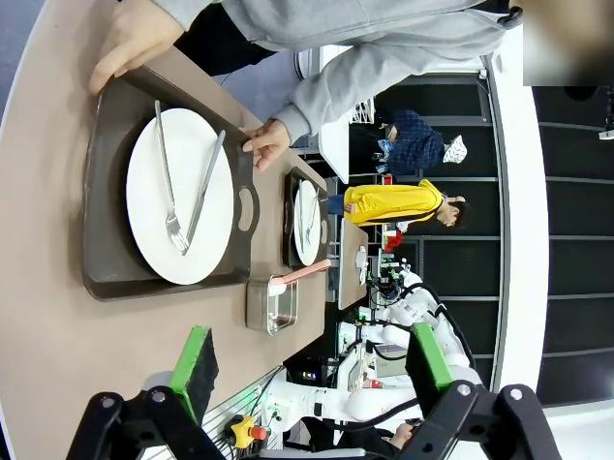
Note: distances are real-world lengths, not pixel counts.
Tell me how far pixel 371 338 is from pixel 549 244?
11.059 feet

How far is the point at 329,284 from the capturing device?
86.98 inches

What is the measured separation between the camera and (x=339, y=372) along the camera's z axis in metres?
2.143

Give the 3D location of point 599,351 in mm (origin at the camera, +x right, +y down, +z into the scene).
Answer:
(4013, 1634, 3398)

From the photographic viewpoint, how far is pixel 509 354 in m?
3.936

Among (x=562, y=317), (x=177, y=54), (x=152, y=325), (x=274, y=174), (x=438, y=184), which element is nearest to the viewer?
(x=152, y=325)

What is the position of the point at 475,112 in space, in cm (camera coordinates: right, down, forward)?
(259.4, -182.0, 482.4)

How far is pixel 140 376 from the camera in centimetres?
40.5

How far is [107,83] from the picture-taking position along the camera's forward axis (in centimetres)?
34.8

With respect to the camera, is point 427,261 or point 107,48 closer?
point 107,48

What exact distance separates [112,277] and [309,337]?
83.9 centimetres

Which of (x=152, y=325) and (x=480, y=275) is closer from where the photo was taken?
(x=152, y=325)

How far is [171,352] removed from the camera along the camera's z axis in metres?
0.474

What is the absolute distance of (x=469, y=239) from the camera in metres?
4.627

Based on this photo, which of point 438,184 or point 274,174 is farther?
point 438,184

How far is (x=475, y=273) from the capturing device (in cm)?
454.1

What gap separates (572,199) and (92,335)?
5.296 m

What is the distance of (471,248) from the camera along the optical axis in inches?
181.05

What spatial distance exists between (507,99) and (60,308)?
17.858ft

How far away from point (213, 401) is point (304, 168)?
0.751 metres

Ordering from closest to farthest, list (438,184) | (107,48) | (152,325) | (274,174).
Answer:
(107,48) < (152,325) < (274,174) < (438,184)

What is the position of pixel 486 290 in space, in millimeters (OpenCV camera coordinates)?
(2514, 832, 4447)

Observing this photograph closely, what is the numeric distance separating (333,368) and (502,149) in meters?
3.946
